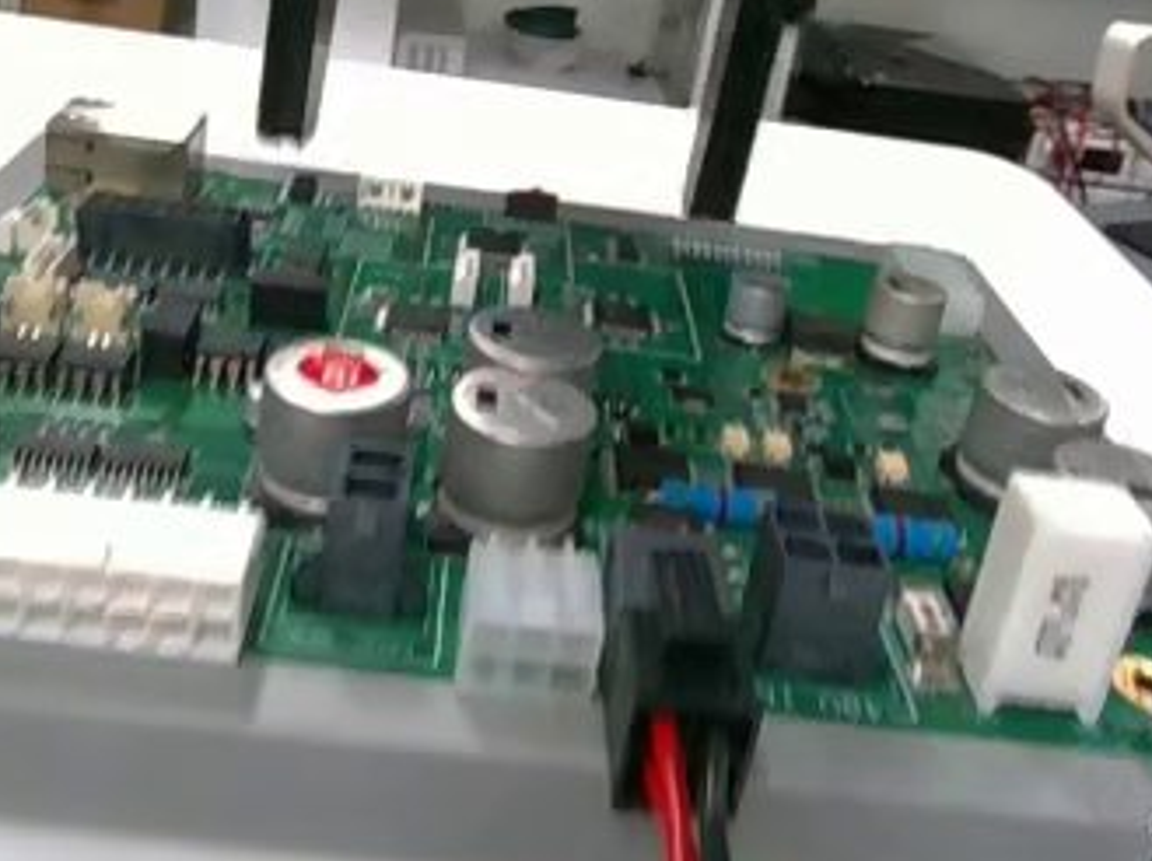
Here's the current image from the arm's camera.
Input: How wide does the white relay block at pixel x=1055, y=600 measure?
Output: Probably around 1.6 cm.
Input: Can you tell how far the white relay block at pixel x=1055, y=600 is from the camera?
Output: Estimated at 13.9 cm.
